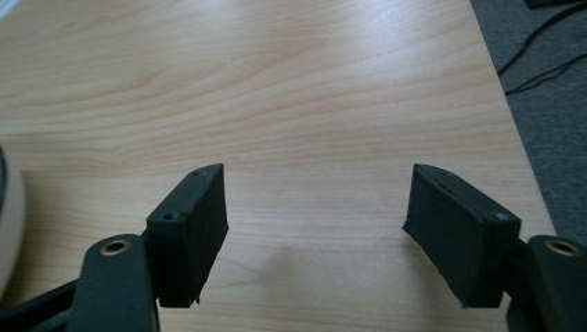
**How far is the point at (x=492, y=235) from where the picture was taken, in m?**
0.062

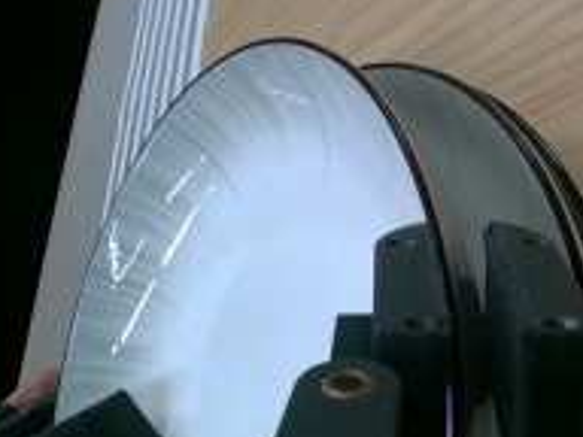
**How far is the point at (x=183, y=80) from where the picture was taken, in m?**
0.432

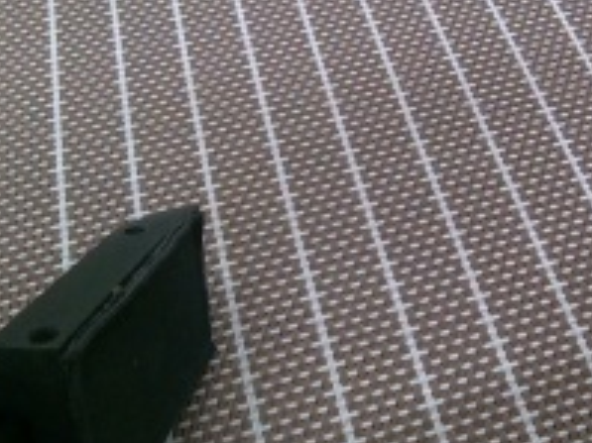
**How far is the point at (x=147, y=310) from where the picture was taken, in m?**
0.077

